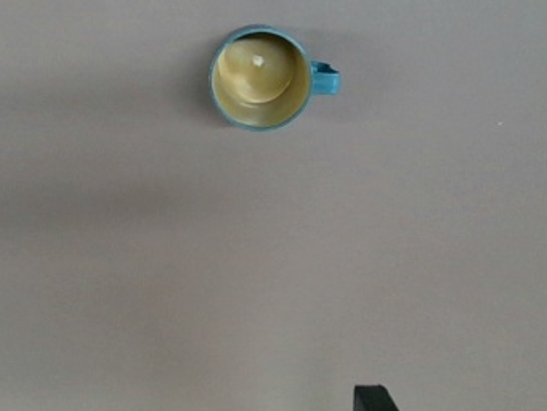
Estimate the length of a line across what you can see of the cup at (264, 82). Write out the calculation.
Actual size: about 9.7 cm
Opposite edges: (220, 48), (300, 110)
Size in pixels = sqrt((300 - 220)^2 + (110 - 48)^2) = 101 px
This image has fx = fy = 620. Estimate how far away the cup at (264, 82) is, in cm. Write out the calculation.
Depth = focal length * actual size / size in pixels = 620 * 9.7 / 101 = 59.5 cm
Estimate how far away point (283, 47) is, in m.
0.573
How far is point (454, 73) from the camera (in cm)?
57.3
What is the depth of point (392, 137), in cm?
59.4
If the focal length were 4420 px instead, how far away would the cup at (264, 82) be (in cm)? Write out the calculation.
Depth = focal length * actual size / size in pixels = 4420 * 9.7 / 101 = 424.5 cm
